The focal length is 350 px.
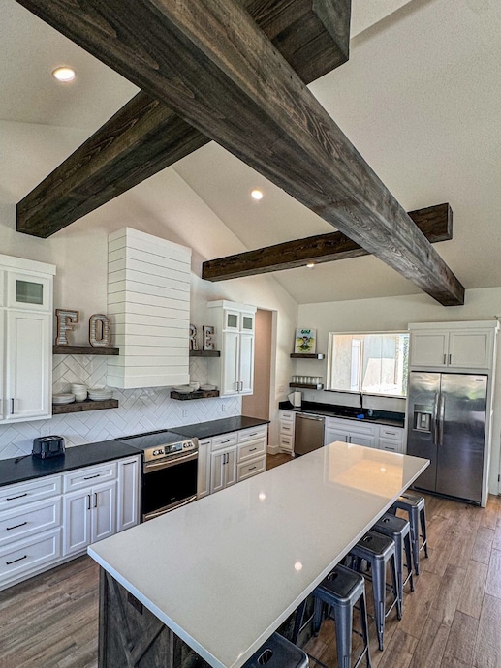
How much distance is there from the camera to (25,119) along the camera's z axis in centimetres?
280

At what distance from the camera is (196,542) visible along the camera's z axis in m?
1.60

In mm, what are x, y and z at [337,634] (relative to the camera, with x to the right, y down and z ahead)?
(457, 1587, 1715)

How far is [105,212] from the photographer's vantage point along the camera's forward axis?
3.56 metres

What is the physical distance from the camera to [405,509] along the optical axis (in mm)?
2836

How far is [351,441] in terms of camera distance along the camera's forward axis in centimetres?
523

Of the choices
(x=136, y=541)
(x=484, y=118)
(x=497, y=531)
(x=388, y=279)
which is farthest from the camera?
(x=388, y=279)

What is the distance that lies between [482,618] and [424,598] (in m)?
0.35

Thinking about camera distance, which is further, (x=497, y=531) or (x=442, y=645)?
(x=497, y=531)

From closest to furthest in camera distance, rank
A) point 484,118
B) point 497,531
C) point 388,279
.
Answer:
point 484,118 → point 497,531 → point 388,279

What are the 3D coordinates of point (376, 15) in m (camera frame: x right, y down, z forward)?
(0.56, -1.43, 1.74)

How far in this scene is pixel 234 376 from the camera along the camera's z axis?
4636 mm

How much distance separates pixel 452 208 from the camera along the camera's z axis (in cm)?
357

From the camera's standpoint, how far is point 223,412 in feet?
15.9

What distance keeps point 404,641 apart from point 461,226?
3.69 m

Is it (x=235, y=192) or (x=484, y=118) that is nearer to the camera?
(x=484, y=118)

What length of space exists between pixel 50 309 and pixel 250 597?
8.49ft

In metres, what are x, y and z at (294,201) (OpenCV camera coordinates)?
(0.48, -1.47, 4.08)

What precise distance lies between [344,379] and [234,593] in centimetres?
504

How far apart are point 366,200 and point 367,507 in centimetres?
178

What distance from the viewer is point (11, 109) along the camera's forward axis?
2.58 meters

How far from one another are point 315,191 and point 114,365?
2.55 m

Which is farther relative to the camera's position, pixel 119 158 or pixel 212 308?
pixel 212 308
